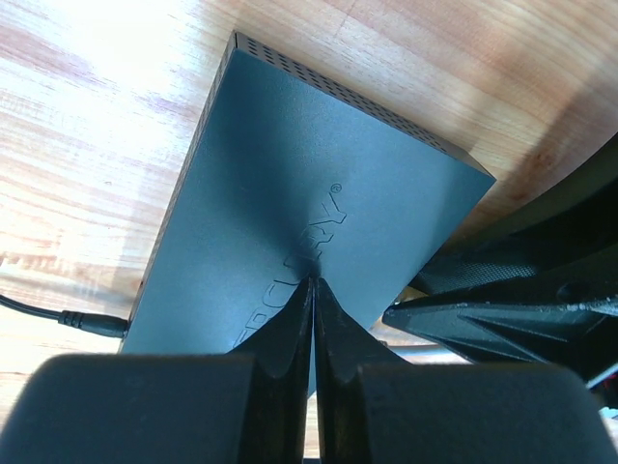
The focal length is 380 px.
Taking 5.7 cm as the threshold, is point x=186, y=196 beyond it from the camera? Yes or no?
yes
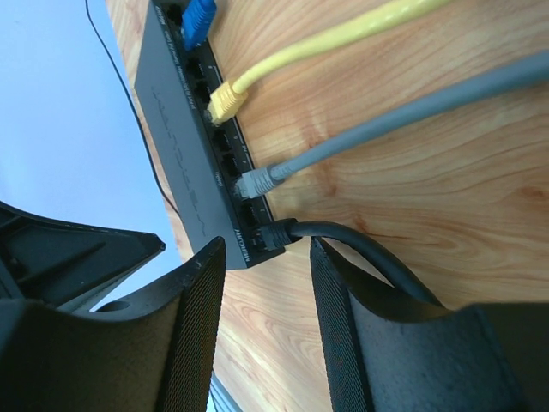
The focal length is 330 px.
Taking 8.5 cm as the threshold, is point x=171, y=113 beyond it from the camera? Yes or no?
yes
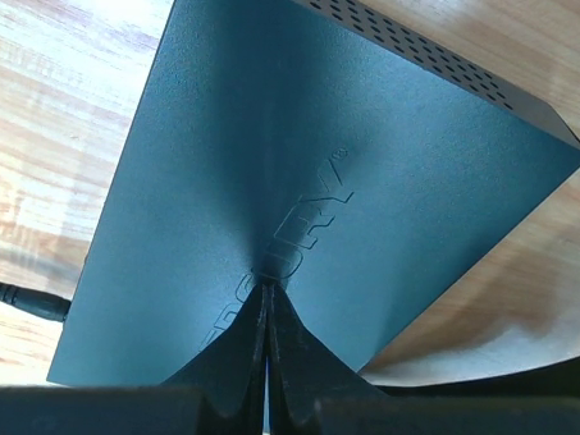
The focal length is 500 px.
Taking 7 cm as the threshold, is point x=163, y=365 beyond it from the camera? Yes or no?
yes
